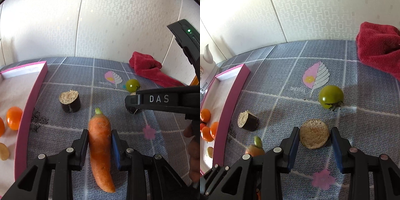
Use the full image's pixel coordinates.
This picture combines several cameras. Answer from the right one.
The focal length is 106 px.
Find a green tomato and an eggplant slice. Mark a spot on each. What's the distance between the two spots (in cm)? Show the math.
Green tomato: at (331, 96), depth ≈ 12.8 cm
Eggplant slice: at (314, 133), depth ≈ 10.8 cm
Gap in the image plane ≈ 4.5 cm
Depth gap = 12.8 - 10.8 = 2.0 cm
Distance = √(gap in the image plane² + depth gap²) = √(4.5² + 2.0²) = 4.9 cm
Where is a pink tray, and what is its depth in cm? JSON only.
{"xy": [236, 91], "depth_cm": 19.2}
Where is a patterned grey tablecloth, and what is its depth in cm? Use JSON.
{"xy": [377, 128], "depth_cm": 12.3}
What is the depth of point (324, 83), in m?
0.175
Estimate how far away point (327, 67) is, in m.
0.193
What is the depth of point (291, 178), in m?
0.110
